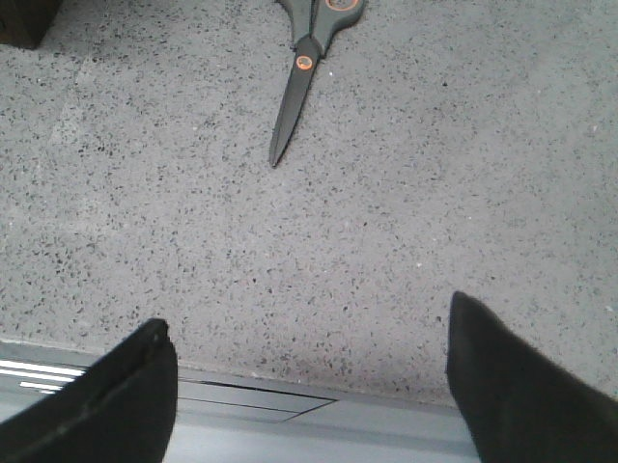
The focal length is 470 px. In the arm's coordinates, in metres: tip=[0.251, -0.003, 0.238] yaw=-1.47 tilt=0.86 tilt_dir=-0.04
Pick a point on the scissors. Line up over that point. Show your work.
Scissors: at (319, 19)
Where the gripper would land: (278, 411)
Gap right in the picture ≈ 0.025 m
Gap up in the picture ≈ 0.258 m
Picture right, in the arm's axes = (cos(yaw), sin(yaw)) = (cos(-1.47), sin(-1.47)) = (0.101, -0.995)
Picture up, in the arm's axes = (-sin(yaw), cos(yaw)) = (0.995, 0.101)
Move = gap right × picture right + gap up × picture up = 0.025 × (0.101, -0.995) + 0.258 × (0.995, 0.101) = (0.259, 0.001) m
New position = tip + move = (0.251, -0.003) + (0.259, 0.001) = (0.510, -0.002) m
Length of the move = √(0.259² + 0.001²) = 0.259 m
Lined up already (within 0.02 m)? 0.259 ≥ 0.02, so no
